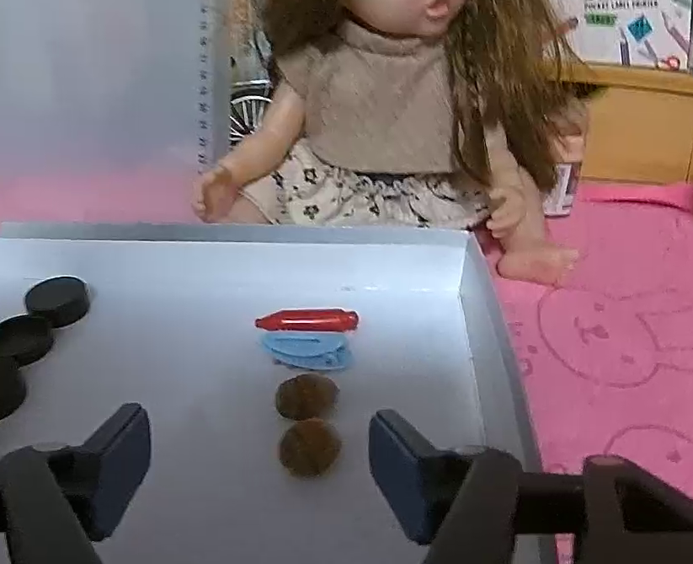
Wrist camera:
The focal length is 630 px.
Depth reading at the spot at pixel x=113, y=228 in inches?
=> approx. 12.0 inches
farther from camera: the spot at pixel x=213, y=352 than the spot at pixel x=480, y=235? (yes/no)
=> no
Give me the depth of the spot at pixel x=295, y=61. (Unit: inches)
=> approx. 13.3 inches
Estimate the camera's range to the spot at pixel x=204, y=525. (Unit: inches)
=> approx. 7.5 inches
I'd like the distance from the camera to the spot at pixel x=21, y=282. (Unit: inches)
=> approx. 12.1 inches
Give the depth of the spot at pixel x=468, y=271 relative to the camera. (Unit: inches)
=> approx. 11.4 inches
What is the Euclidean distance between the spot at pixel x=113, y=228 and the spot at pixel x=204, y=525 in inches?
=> approx. 6.8 inches
